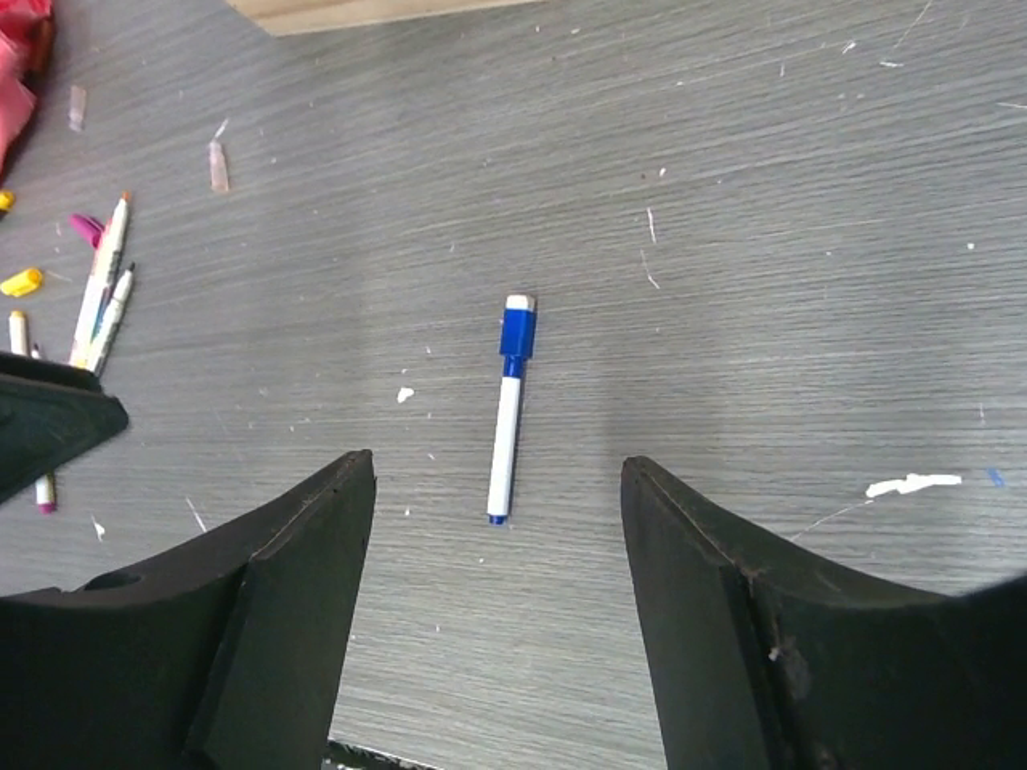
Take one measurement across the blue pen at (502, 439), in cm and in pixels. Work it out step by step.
Real span ≈ 11.0 cm
Opposite edges: (491, 523), (523, 296)
Span in the image = sqrt((523 - 491)^2 + (523 - 296)^2) = 229 px
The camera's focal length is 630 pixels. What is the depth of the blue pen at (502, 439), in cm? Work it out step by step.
Distance from the camera = focal length * real span / span in the image = 630 * 11.0 / 229 = 30.3 cm
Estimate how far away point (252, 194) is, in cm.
40.5
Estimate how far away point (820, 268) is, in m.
0.256
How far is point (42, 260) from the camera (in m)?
0.507
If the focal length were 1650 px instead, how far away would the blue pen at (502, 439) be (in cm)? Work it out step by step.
Distance from the camera = focal length * real span / span in the image = 1650 * 11.0 / 229 = 79.3 cm
